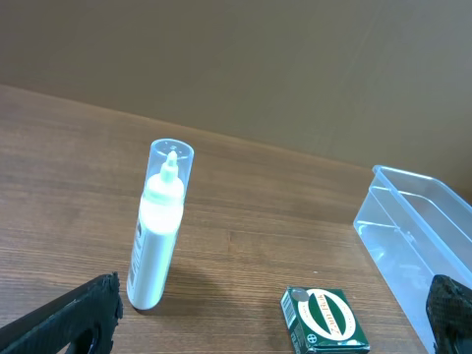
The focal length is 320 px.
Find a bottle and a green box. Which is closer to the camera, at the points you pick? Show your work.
Bottle: pixel (158, 231), depth ≈ 21.9 cm
Green box: pixel (324, 320), depth ≈ 28.1 cm
Depths: 21.9 < 28.1
Answer: bottle
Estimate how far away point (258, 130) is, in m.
0.623
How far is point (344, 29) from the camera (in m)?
0.543
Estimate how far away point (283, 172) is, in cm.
56.3
